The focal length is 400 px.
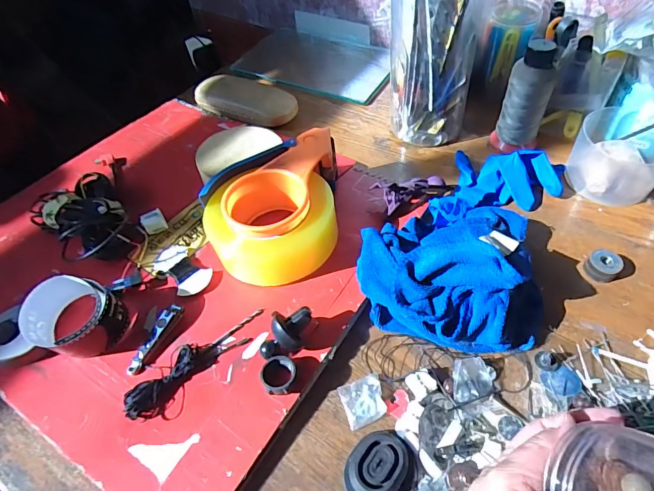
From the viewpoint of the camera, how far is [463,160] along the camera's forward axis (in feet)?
1.533

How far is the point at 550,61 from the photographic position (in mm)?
408

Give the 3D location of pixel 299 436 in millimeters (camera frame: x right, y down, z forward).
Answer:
(-20, 143, 301)

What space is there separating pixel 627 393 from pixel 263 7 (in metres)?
0.814

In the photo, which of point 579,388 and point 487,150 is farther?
point 487,150

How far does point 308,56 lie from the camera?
74.9 centimetres

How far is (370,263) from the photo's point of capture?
1.099ft

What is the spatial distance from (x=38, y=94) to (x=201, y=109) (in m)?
0.815

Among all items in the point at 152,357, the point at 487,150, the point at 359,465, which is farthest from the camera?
the point at 487,150

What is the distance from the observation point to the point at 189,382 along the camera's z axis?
325 millimetres

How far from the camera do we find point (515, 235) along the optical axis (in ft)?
1.230

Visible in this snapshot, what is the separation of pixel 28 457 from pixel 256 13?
2.498ft

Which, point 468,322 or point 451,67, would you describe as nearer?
point 468,322

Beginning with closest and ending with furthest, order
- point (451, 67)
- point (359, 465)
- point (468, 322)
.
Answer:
point (359, 465)
point (468, 322)
point (451, 67)

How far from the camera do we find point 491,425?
11.51 inches

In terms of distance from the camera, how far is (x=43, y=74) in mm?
1146

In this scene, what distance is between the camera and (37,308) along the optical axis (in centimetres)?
34.0

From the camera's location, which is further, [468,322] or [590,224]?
[590,224]

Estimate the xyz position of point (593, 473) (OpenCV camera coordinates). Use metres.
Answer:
(0.146, 0.125, 0.206)

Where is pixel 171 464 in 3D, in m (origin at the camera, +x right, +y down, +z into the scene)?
(-0.107, 0.153, 0.288)

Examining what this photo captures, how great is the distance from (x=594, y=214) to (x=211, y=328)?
41.5 cm

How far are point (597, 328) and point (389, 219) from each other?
21.7cm

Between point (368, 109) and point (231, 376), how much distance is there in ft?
1.367
